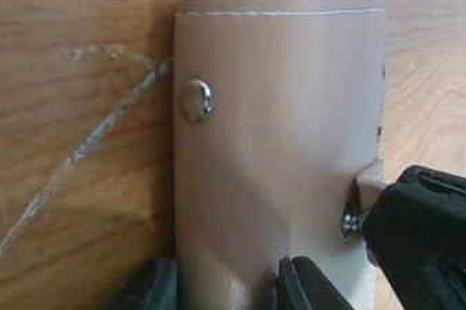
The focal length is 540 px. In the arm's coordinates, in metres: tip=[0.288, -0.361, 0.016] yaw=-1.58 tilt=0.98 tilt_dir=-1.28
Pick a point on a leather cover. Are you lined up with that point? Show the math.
Leather cover: at (292, 66)
Going straight down, the gripper lands at: (223, 291)
Offset right in the image ≈ 0.008 m
Offset up in the image ≈ 0.040 m
Image right, in the arm's axes = (cos(yaw), sin(yaw)) = (cos(-1.58), sin(-1.58)) = (-0.009, -1.000)
Image up, in the arm's axes = (-sin(yaw), cos(yaw)) = (1.000, -0.009)
Move = offset right * image right + offset up * image up = 0.008 * (-0.009, -1.000) + 0.040 * (1.000, -0.009) = (0.040, -0.008) m
New position = tip + move = (0.288, -0.361) + (0.040, -0.008) = (0.328, -0.369) m
Distance to move = sqrt(0.040^2 + (-0.008)^2) = 0.041 m
Lined up (within 0.02 m)? 0.041 >= 0.02, so no
